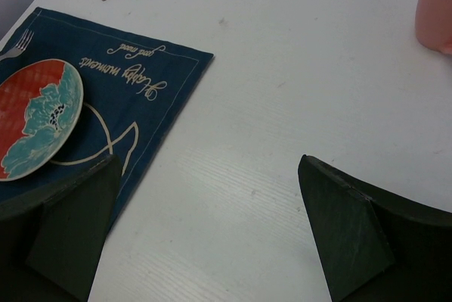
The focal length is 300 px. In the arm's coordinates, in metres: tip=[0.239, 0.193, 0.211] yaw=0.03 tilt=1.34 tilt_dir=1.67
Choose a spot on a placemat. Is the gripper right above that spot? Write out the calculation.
Placemat: pixel (140, 79)
Spot straight below the gripper: (264, 221)
Error right in the image ≈ -0.173 m
Error up in the image ≈ 0.220 m
Image right, in the arm's axes = (cos(yaw), sin(yaw)) = (cos(0.03), sin(0.03)) = (1.000, 0.030)
Image up, in the arm's axes = (-sin(yaw), cos(yaw)) = (-0.030, 1.000)
Move = error right · image right + error up · image up = -0.173 · (1.000, 0.030) + 0.220 · (-0.030, 1.000) = (-0.180, 0.215) m
Goal = tip + move = (0.239, 0.193) + (-0.180, 0.215) = (0.059, 0.408) m
Length of the move = √((-0.180)² + 0.215²) = 0.280 m
Lined up (within 0.02 m)? 0.280 ≥ 0.02, so no
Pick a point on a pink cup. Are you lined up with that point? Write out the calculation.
Pink cup: pixel (434, 8)
Spot straight below the gripper: (264, 221)
Error right in the image ≈ 0.204 m
Error up in the image ≈ 0.195 m
Image right, in the arm's axes = (cos(yaw), sin(yaw)) = (cos(0.03), sin(0.03)) = (1.000, 0.030)
Image up, in the arm's axes = (-sin(yaw), cos(yaw)) = (-0.030, 1.000)
Move = error right · image right + error up · image up = 0.204 · (1.000, 0.030) + 0.195 · (-0.030, 1.000) = (0.198, 0.201) m
Goal = tip + move = (0.239, 0.193) + (0.198, 0.201) = (0.437, 0.394) m
Length of the move = √(0.198² + 0.201²) = 0.282 m
Lined up (within 0.02 m)? 0.282 ≥ 0.02, so no
